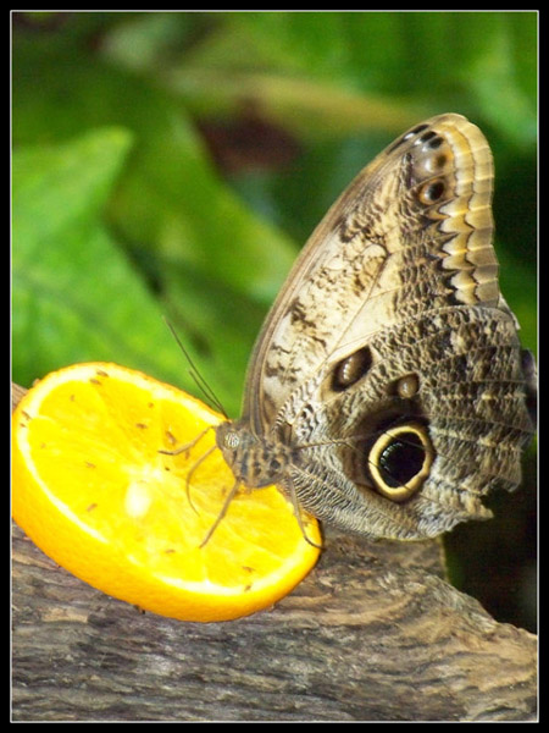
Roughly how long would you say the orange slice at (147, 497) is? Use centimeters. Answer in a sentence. At full length, the orange slice at (147, 497) measures close to 6.4 centimeters.
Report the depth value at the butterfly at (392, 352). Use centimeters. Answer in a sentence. From the viewpoint of this photo, the butterfly at (392, 352) is 28.7 centimeters away.
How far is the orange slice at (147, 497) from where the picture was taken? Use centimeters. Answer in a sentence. From the lens, the orange slice at (147, 497) is about 27.6 centimeters away.
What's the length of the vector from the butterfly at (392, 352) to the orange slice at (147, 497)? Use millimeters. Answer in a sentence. The butterfly at (392, 352) and the orange slice at (147, 497) are 59 millimeters apart.
